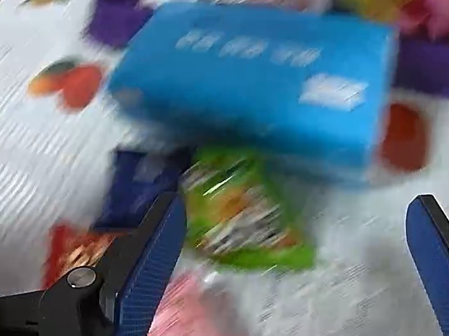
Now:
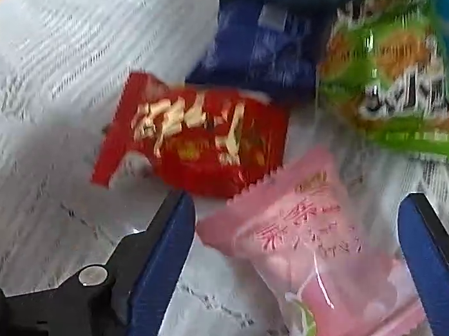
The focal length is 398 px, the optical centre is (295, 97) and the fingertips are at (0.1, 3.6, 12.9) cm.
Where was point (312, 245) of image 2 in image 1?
out of view
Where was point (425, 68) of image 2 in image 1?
[250, 211]
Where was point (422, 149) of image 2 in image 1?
[268, 264]
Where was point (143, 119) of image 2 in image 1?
[64, 264]
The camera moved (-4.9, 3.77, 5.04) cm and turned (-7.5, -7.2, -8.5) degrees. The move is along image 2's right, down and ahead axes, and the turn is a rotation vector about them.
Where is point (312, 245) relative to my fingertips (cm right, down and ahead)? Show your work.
In image 1: out of view, so can't triangulate
Estimated depth ~ 11.0 cm
Right of the camera ~ 0.5 cm
Down from the camera ~ 4.3 cm
Offset = (right, down, depth) - fingertips = (0.5, 4.3, 11.0) - (0.1, 3.6, 12.9) = (0.4, 0.7, -1.9) cm
Between the fingers? yes
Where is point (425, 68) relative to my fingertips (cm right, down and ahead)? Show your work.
In image 1: (250, 211)
Lens distortion: small
Corrected for the turn = (250, 211) rotated by (7.5, 7.2, 8.5) degrees = (289, 152)
Shift in x = 289 - 425 = -136 px
Pixels from centre = 289 - 295 = -6 px
Depth = (focal length * move right - pixels from centre * move ahead) / shift = (398 * (-4.9) - (-6) * 5.04) / (-136) = (-1950.2 - (-30.24)) / (-136) = -1919.96 / (-136) = 14.1 cm
Right of the camera ~ 4.8 cm
Down from the camera ~ -1.1 cm
Offset = (right, down, depth) - fingertips = (4.8, -1.1, 14.1) - (0.1, 3.6, 12.9) = (4.7, -4.7, 1.2) cm
Between the fingers? no
